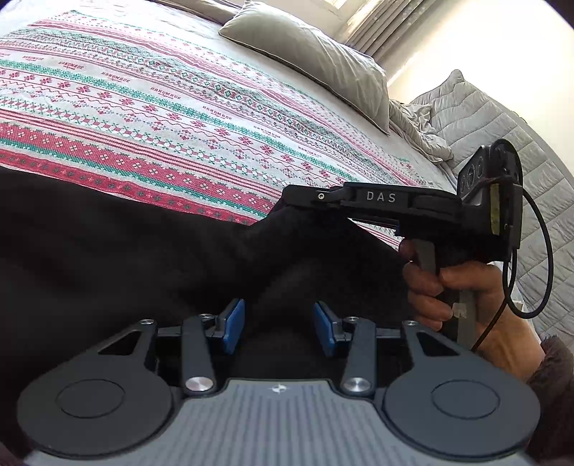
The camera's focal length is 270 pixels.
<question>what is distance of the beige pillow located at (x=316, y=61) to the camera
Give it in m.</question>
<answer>0.658 meters.</answer>
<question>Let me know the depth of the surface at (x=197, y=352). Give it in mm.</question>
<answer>75 millimeters.</answer>
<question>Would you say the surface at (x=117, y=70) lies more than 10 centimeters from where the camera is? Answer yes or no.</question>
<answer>Yes.</answer>
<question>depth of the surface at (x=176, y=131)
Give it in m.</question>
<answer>0.221 meters.</answer>
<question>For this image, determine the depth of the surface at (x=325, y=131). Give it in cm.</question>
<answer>43.7 centimeters.</answer>
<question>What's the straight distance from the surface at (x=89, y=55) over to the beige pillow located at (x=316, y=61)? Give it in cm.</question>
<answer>64.8 centimeters.</answer>
